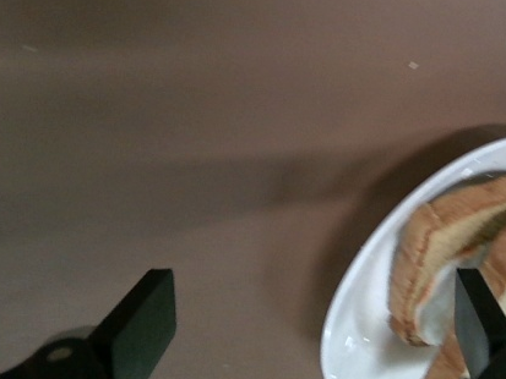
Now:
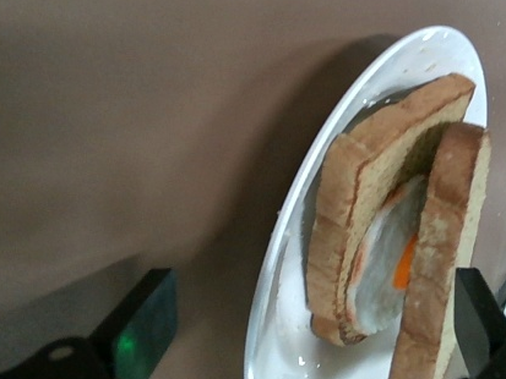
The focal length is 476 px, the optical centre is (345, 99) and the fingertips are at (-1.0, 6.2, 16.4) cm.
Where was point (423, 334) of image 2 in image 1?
[453, 358]
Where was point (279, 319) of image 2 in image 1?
[362, 308]
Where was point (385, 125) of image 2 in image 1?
[463, 202]
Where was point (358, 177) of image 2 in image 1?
[427, 236]
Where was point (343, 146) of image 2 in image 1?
[422, 212]
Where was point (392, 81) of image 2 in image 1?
[482, 168]
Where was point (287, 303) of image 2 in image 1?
[370, 300]
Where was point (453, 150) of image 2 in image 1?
out of view
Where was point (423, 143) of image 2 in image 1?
[501, 219]
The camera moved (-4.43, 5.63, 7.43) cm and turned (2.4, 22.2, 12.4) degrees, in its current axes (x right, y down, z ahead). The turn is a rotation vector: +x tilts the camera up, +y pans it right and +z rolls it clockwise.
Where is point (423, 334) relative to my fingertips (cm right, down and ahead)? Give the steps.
Same point in image 1: (453, 358)
Lens distortion: small
Corrected for the turn = (453, 358) rotated by (-2.4, -22.2, -12.4) degrees = (323, 366)
Shift in x = 323 - 423 = -100 px
Pixels from centre = 323 - 345 = -22 px
Depth = (focal length × move right - pixels from centre × move ahead) / shift = (476 × (-4.43) - (-22) × 7.43) / (-100) = (-2108.68 - (-163.46)) / (-100) = -1945.22 / (-100) = 19.5 cm
Right of the camera = (x - centre x) × depth / focal length = (423 - 345) × 19.5 / 476 = 3.2 cm
Down from the camera = (y - centre y) × depth / focal length = (334 - 99) × 19.5 / 476 = 9.6 cm
From the fingertips = (right, down, depth) - fingertips = (3.2, 9.6, 19.5) - (-1.0, 6.2, 16.4) = (4.2, 3.4, 3.1) cm
Between the fingers? no
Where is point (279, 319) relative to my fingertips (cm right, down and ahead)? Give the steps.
Same point in image 1: (362, 308)
Lens distortion: small
Corrected for the turn = (362, 308) rotated by (-2.4, -22.2, -12.4) degrees = (222, 354)
Shift in x = 222 - 279 = -57 px
Pixels from centre = 222 - 345 = -123 px
Depth = (focal length × move right - pixels from centre × move ahead) / shift = (476 × (-4.43) - (-123) × 7.43) / (-57) = (-2108.68 - (-913.89)) / (-57) = -1194.79 / (-57) = 21.0 cm
Right of the camera = (x - centre x) × depth / focal length = (279 - 345) × 21.0 / 476 = -2.9 cm
Down from the camera = (y - centre y) × depth / focal length = (319 - 99) × 21.0 / 476 = 9.7 cm
From the fingertips = (right, down, depth) - fingertips = (-2.9, 9.7, 21.0) - (-1.0, 6.2, 16.4) = (-1.9, 3.5, 4.6) cm
Between the fingers? no
